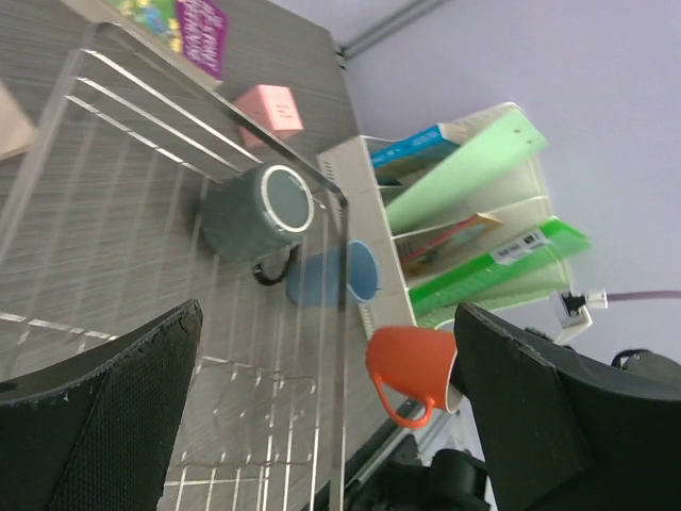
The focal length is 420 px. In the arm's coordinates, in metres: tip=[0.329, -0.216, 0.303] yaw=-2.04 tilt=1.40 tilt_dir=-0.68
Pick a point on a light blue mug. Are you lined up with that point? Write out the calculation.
Light blue mug: at (317, 292)
Going straight down, the gripper lands at: (44, 381)
Error right in the picture ≈ 0.250 m
Error up in the picture ≈ 0.129 m
Picture right, in the arm's axes = (cos(yaw), sin(yaw)) = (cos(-2.04), sin(-2.04)) = (-0.452, -0.892)
Picture up, in the arm's axes = (-sin(yaw), cos(yaw)) = (0.892, -0.452)
Move = error right × picture right + error up × picture up = 0.250 × (-0.452, -0.892) + 0.129 × (0.892, -0.452) = (0.002, -0.281) m
Goal = tip + move = (0.329, -0.216) + (0.002, -0.281) = (0.331, -0.497) m
Distance to move = √(0.002² + (-0.281)²) = 0.281 m
Lined up (within 0.02 m)? 0.281 ≥ 0.02, so no
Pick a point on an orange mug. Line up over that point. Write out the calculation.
Orange mug: at (410, 359)
Going straight down, the gripper lands at: (44, 381)
Error right in the picture ≈ 0.278 m
Error up in the picture ≈ 0.038 m
Picture right, in the arm's axes = (cos(yaw), sin(yaw)) = (cos(-2.04), sin(-2.04)) = (-0.452, -0.892)
Picture up, in the arm's axes = (-sin(yaw), cos(yaw)) = (0.892, -0.452)
Move = error right × picture right + error up × picture up = 0.278 × (-0.452, -0.892) + 0.038 × (0.892, -0.452) = (-0.092, -0.265) m
Goal = tip + move = (0.329, -0.216) + (-0.092, -0.265) = (0.237, -0.481) m
Distance to move = √((-0.092)² + (-0.265)²) = 0.281 m
Lined up before the move (within 0.02 m)? 0.281 ≥ 0.02, so no
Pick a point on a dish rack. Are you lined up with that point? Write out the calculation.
Dish rack: at (102, 247)
Going straight down, the gripper lands at: (44, 381)
Error right in the picture ≈ 0.016 m
Error up in the picture ≈ 0.117 m
Picture right, in the arm's axes = (cos(yaw), sin(yaw)) = (cos(-2.04), sin(-2.04)) = (-0.452, -0.892)
Picture up, in the arm's axes = (-sin(yaw), cos(yaw)) = (0.892, -0.452)
Move = error right × picture right + error up × picture up = 0.016 × (-0.452, -0.892) + 0.117 × (0.892, -0.452) = (0.097, -0.067) m
Goal = tip + move = (0.329, -0.216) + (0.097, -0.067) = (0.426, -0.283) m
Distance to move = √(0.097² + (-0.067)²) = 0.118 m
Lined up (within 0.02 m)? 0.118 ≥ 0.02, so no
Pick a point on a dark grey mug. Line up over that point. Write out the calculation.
Dark grey mug: at (259, 212)
Going straight down, the gripper lands at: (44, 381)
Error right in the picture ≈ 0.102 m
Error up in the picture ≈ 0.151 m
Picture right, in the arm's axes = (cos(yaw), sin(yaw)) = (cos(-2.04), sin(-2.04)) = (-0.452, -0.892)
Picture up, in the arm's axes = (-sin(yaw), cos(yaw)) = (0.892, -0.452)
Move = error right × picture right + error up × picture up = 0.102 × (-0.452, -0.892) + 0.151 × (0.892, -0.452) = (0.089, -0.159) m
Goal = tip + move = (0.329, -0.216) + (0.089, -0.159) = (0.418, -0.375) m
Distance to move = √(0.089² + (-0.159)²) = 0.182 m
Lined up before the move (within 0.02 m)? 0.182 ≥ 0.02, so no
